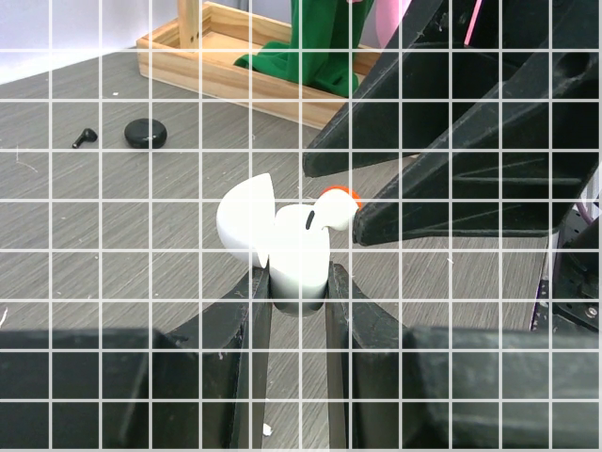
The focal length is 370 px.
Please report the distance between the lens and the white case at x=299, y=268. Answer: Approximately 118 millimeters.
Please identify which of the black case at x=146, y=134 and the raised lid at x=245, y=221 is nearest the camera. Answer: The raised lid.
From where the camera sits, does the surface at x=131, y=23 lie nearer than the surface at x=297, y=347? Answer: No.
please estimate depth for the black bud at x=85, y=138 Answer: Approximately 437 millimeters.
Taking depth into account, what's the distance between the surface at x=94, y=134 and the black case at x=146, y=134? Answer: Approximately 64 millimeters.
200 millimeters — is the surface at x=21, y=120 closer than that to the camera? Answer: No.
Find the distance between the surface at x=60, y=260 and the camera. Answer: Approximately 326 millimeters.
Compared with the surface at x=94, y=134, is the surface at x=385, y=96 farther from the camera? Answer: No.
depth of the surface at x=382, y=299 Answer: Approximately 357 millimeters.
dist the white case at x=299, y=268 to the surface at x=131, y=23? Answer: Approximately 700 millimeters.
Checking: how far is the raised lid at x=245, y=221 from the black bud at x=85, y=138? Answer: Approximately 412 millimeters.
